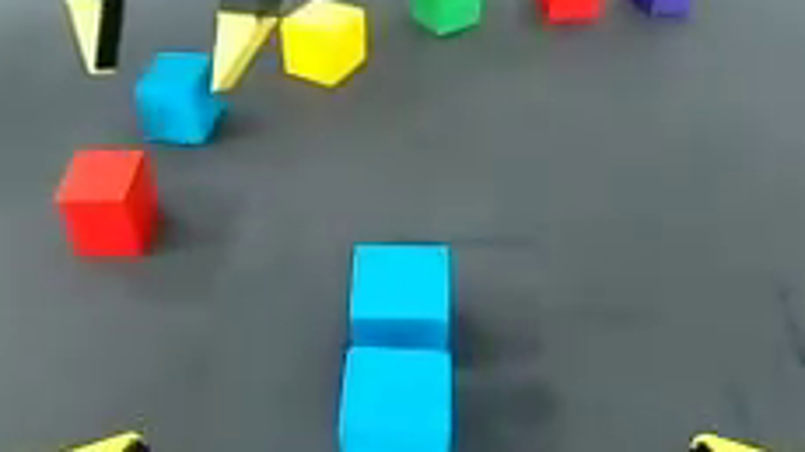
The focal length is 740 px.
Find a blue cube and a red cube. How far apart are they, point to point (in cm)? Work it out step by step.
Blue cube: at (397, 404), depth ~ 19.5 cm
Red cube: at (110, 197), depth ~ 25.3 cm
Gap across the image ~ 12.3 cm
Depth gap = 25.3 - 19.5 = 5.8 cm
Total distance = sqrt(gap across the image**2 + depth gap**2) = sqrt(12.3**2 + 5.8**2) = 13.6 cm
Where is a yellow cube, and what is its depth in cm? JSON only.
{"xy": [327, 36], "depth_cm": 34.8}
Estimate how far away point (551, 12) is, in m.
0.416
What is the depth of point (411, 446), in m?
0.193
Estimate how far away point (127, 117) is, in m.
0.341
